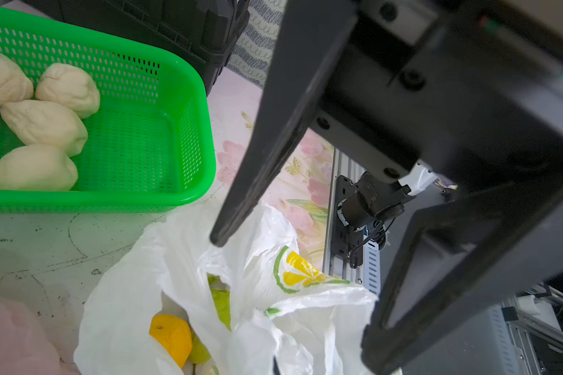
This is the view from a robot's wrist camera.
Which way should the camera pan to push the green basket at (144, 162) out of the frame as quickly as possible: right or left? right
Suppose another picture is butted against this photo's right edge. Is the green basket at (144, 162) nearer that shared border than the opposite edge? no
